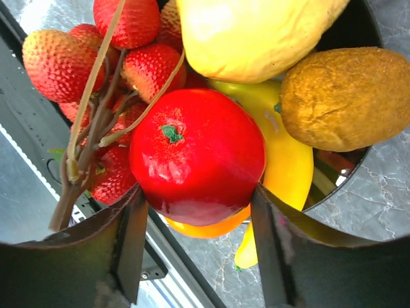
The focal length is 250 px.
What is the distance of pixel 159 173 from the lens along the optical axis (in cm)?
12.4

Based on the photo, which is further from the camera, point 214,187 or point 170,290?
point 170,290

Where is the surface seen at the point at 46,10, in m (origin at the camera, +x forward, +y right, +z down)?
(0.244, -0.155, -0.142)

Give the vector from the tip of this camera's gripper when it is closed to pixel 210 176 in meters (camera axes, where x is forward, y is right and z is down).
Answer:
(-0.028, 0.005, -0.010)

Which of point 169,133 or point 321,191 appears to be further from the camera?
point 321,191

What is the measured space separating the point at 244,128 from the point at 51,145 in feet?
0.994

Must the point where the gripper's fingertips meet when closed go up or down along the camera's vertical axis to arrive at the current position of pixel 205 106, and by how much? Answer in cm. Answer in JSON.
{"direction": "up", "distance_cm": 4.5}

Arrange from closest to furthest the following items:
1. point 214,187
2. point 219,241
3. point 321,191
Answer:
point 214,187 < point 321,191 < point 219,241

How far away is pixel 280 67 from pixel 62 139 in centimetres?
29.3

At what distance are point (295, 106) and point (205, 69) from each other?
50mm

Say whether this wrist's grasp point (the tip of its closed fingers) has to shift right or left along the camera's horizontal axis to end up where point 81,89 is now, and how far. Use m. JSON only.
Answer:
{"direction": "left", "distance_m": 0.064}

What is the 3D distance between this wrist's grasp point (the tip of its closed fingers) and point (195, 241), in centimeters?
18.6

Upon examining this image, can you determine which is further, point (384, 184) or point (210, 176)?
point (384, 184)

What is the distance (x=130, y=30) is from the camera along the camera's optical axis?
138mm

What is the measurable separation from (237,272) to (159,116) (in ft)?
0.838

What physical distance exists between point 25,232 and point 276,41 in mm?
568

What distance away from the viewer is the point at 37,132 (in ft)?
1.083

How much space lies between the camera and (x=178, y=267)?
0.358 metres

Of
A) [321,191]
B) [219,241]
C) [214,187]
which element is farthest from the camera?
[219,241]

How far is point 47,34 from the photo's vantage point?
0.127 metres

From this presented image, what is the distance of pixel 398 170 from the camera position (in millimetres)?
190

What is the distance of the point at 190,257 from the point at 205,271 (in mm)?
28

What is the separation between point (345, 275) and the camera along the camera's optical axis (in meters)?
0.063

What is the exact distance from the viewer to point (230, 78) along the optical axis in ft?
0.431

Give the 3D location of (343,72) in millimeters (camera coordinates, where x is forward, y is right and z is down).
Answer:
(118, 66, -39)

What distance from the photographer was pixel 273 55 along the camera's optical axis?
0.388 feet

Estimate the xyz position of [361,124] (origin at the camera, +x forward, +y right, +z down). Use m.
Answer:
(0.121, 0.077, -0.015)
